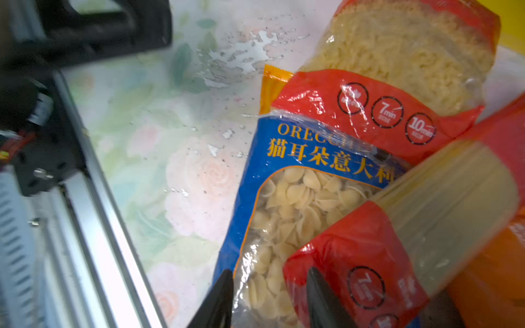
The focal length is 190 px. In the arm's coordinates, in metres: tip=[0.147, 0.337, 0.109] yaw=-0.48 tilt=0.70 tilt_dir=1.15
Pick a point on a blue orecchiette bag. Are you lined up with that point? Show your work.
Blue orecchiette bag: at (286, 199)
Where the gripper would land if lowered vertically: (269, 247)
Gap right in the picture ≈ 0.015 m
Gap up in the picture ≈ 0.040 m
Picture right, in the arm's axes = (cos(yaw), sin(yaw)) = (cos(-0.48), sin(-0.48)) = (0.887, -0.462)
Picture up, in the arm's axes = (-sin(yaw), cos(yaw)) = (0.462, 0.887)
Move = gap right × picture right + gap up × picture up = 0.015 × (0.887, -0.462) + 0.040 × (0.462, 0.887) = (0.032, 0.029) m
Goal = tip + move = (0.147, 0.337) + (0.032, 0.029) = (0.179, 0.366) m
Distance to move = √(0.032² + 0.029²) = 0.043 m
Lined up (within 0.02 m)? 0.043 ≥ 0.02, so no
